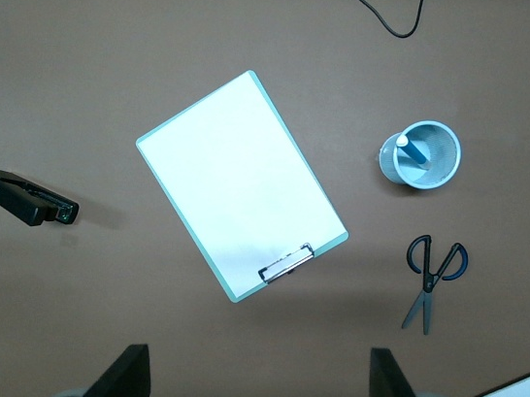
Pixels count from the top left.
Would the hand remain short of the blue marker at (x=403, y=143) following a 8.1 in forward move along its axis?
yes

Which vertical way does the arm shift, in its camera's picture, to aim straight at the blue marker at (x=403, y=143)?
up

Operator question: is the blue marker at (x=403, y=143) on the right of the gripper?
yes

